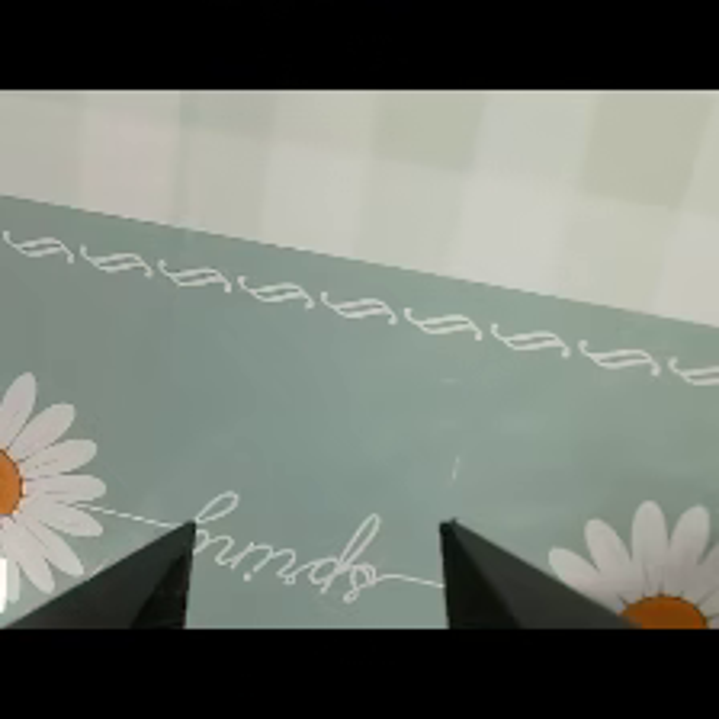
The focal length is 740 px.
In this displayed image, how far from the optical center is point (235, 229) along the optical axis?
30.5 centimetres

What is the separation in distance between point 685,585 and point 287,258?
0.713 feet

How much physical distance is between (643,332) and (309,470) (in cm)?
14.8

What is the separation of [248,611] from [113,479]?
0.088 meters

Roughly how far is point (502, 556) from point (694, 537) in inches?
7.19

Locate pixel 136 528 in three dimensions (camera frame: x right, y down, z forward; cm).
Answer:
(-8.3, 6.0, 34.6)

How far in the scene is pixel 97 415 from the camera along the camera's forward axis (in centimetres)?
33.6

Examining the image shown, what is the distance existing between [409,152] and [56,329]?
0.170 m

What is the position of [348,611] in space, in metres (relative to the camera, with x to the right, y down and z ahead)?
(0.017, 0.097, 0.339)

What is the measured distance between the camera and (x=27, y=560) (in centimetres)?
36.0

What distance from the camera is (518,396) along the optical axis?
30.4cm

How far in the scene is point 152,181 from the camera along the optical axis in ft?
1.001

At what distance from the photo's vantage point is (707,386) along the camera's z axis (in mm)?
292

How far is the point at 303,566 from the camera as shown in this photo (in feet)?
1.108

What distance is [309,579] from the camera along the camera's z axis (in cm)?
33.9

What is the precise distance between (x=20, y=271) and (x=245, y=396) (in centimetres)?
11.3

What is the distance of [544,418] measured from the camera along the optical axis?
0.305m

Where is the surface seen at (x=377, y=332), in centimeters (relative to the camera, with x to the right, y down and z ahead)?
(2.7, -2.8, 30.7)
